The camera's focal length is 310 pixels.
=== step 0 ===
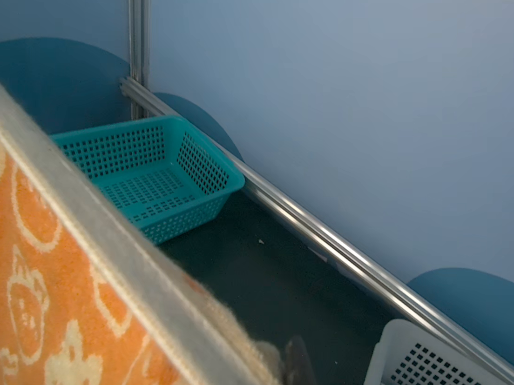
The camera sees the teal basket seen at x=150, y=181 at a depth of 27.5 inches.
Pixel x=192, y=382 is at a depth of 2.8 inches.
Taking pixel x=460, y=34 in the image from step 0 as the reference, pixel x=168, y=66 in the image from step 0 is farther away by 14.4 inches.
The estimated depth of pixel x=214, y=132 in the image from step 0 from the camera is 28.7 inches.
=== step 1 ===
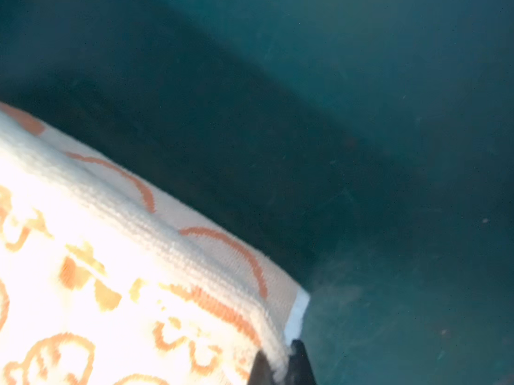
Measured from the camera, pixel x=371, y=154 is 5.7 inches away.
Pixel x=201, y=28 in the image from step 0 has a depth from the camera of 25.5 inches.
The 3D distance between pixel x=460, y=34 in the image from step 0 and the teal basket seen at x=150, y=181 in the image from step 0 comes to 23.8 inches.
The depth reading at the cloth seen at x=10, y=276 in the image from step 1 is 5.9 inches.
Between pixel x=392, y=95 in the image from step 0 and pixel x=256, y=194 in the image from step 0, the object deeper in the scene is pixel x=256, y=194 in the image from step 0.
